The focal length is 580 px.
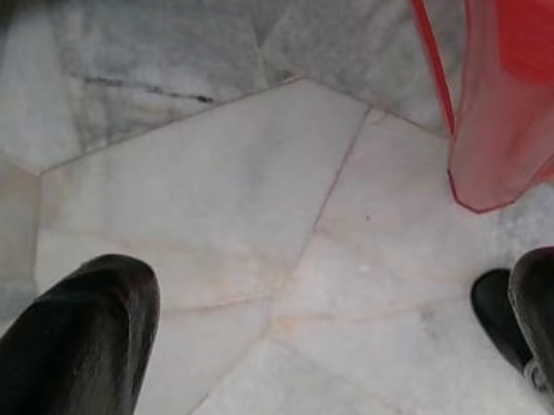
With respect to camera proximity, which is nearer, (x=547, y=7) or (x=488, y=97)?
(x=547, y=7)

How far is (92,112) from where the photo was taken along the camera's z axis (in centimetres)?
81.3

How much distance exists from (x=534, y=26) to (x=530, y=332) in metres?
0.181

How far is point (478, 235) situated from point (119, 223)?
0.466m

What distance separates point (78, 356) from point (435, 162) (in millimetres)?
634

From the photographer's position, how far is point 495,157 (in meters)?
0.412

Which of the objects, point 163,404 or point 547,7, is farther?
point 163,404

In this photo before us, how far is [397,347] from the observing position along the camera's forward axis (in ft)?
2.194

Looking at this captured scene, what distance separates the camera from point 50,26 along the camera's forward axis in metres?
0.840

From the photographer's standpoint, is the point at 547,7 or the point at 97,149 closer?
the point at 547,7

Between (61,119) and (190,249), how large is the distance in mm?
269

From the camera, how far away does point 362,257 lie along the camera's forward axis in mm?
687

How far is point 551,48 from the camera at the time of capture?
0.239m

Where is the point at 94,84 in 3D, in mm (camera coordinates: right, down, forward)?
(-249, -168, 813)

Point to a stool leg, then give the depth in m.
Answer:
(490, 173), 0.462 m

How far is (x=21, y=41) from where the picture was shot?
2.812 feet

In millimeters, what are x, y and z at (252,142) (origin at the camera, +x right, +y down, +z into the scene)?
(-29, -81, 735)

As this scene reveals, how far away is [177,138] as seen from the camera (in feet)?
2.522
